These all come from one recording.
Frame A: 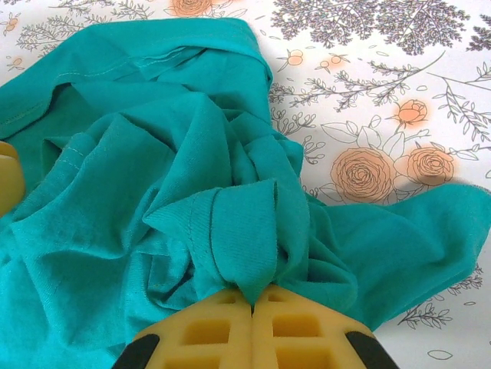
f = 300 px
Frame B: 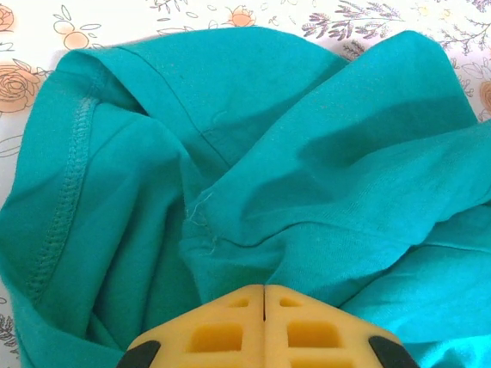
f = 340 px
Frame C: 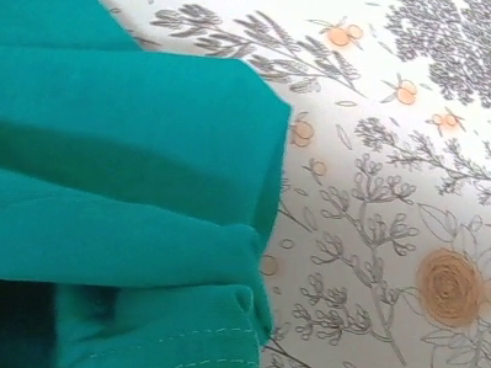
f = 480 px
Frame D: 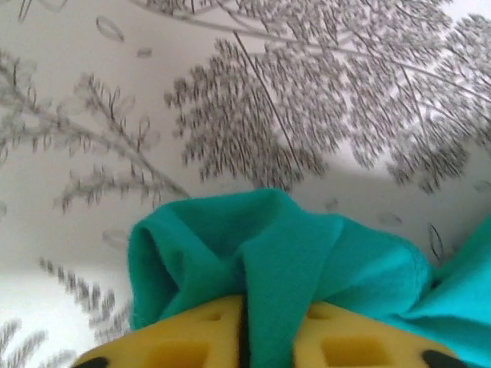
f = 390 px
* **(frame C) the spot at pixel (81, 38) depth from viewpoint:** 19.0 cm.
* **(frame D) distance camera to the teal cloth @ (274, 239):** 9.1 cm.
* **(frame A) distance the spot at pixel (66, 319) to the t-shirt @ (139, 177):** 6.4 cm.
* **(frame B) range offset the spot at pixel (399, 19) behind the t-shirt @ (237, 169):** 12.7 cm.
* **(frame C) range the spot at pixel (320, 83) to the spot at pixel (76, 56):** 12.3 cm.
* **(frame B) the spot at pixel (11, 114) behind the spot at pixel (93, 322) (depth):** 3.3 cm.
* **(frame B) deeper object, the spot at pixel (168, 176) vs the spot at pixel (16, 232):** The spot at pixel (168, 176).
